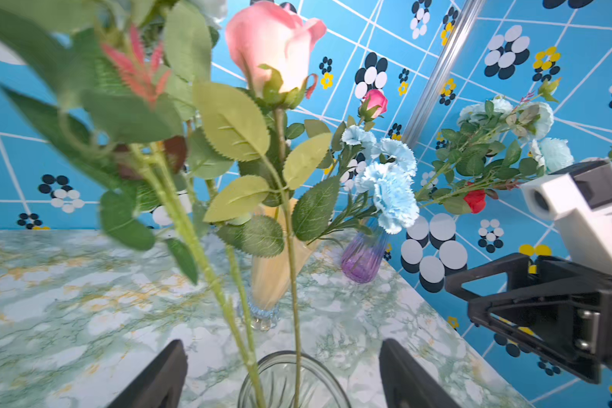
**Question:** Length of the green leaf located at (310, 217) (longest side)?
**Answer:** 51 millimeters

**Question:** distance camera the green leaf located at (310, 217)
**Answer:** 204 millimeters

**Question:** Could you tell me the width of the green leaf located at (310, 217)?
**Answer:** 28 millimeters

